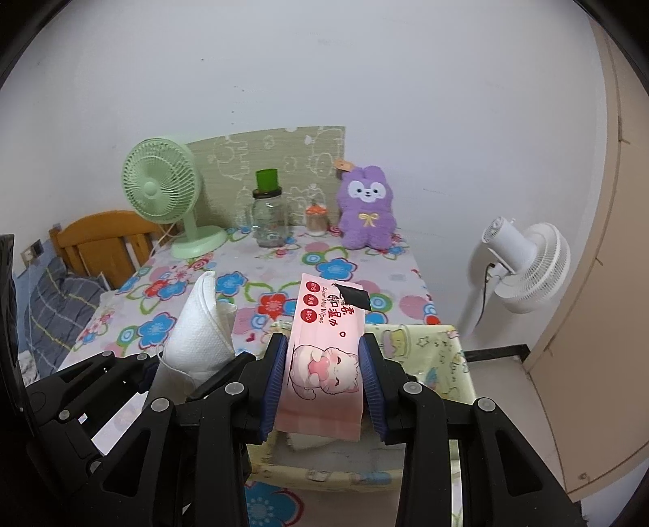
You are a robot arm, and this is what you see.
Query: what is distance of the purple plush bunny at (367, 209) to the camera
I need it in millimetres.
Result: 560 millimetres
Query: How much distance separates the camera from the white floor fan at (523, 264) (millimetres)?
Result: 521 millimetres
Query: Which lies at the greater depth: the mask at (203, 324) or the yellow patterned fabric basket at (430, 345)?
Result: the yellow patterned fabric basket
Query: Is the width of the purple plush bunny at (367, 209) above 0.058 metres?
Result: yes
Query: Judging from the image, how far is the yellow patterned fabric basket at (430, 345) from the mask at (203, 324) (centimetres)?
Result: 23.3 centimetres
